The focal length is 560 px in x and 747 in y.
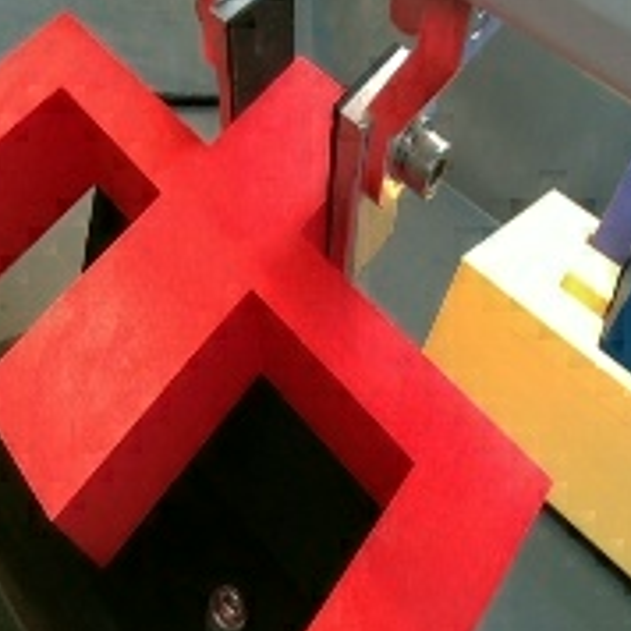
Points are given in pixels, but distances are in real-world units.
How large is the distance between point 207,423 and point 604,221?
306mm

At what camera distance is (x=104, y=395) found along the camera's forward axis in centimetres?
10.5

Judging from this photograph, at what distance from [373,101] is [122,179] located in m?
0.072

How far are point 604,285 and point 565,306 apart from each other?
0.212ft

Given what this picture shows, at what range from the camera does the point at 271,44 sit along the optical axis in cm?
14.1

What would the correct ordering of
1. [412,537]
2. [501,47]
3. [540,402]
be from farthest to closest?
1. [501,47]
2. [540,402]
3. [412,537]

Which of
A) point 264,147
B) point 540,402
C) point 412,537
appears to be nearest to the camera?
point 412,537

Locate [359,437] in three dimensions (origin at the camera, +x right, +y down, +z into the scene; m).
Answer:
(0.009, 0.019, 0.114)

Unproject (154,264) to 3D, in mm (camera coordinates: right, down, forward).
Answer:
(-35, -8, 118)

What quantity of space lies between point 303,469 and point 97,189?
93mm

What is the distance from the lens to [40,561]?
0.125 m

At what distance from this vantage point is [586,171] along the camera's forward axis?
48.8 centimetres

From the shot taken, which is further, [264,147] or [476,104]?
[476,104]

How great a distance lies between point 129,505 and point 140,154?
2.43 inches

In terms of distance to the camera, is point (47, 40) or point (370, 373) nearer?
point (370, 373)

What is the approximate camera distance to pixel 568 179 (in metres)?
0.495

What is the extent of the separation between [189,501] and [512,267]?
6.75 inches

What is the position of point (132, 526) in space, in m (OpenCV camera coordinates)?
(-0.040, 0.035, 0.119)

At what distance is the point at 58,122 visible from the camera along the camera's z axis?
0.145m

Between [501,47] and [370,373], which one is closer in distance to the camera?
[370,373]

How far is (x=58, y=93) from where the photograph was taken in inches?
5.55

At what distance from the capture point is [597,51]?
6.2cm

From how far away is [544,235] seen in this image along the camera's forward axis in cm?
32.5
